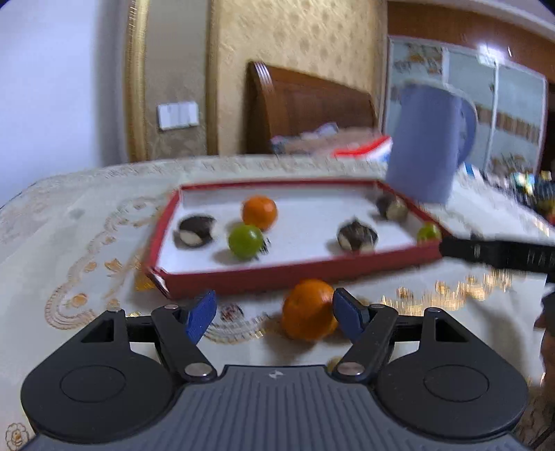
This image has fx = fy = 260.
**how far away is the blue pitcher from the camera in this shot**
around 39.3 cm

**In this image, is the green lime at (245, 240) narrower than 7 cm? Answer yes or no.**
yes

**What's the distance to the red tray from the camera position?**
around 27.5 cm

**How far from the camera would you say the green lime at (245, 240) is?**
around 24.3 cm

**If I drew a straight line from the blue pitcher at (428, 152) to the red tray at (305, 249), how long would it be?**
around 31.5 cm

